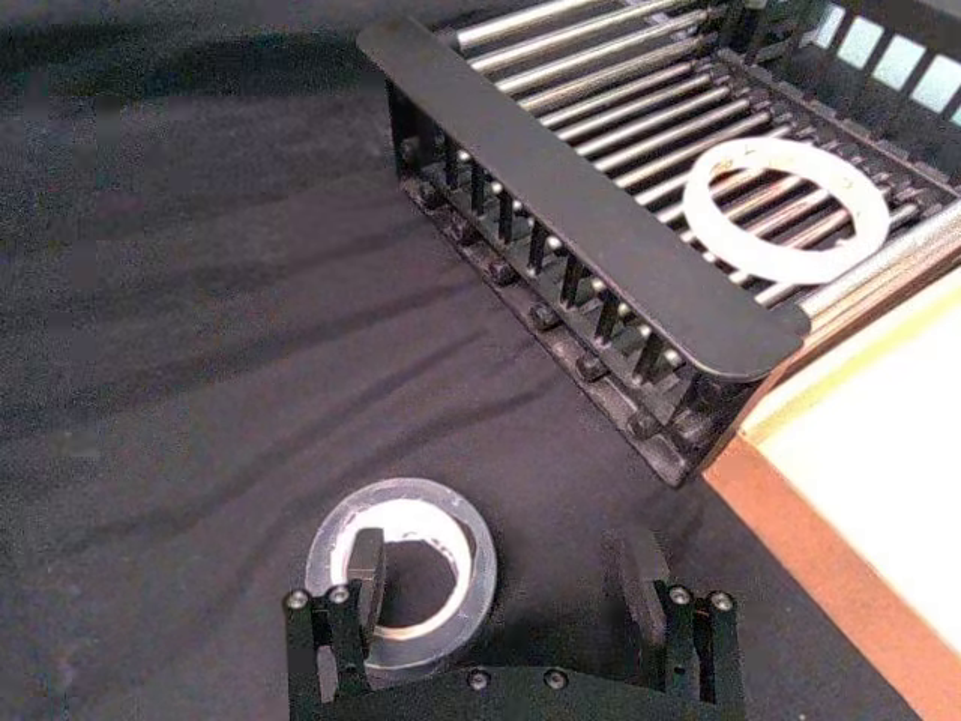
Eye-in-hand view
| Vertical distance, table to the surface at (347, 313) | 0 mm |
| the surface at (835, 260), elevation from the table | 22 mm |
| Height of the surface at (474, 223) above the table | 17 mm |
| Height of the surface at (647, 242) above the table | 88 mm |
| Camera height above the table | 212 mm |
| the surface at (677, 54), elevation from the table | 22 mm |
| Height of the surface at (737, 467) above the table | 22 mm |
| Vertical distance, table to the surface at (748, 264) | 18 mm |
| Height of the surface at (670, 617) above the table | 64 mm |
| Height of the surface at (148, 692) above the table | 0 mm |
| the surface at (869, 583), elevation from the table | 30 mm |
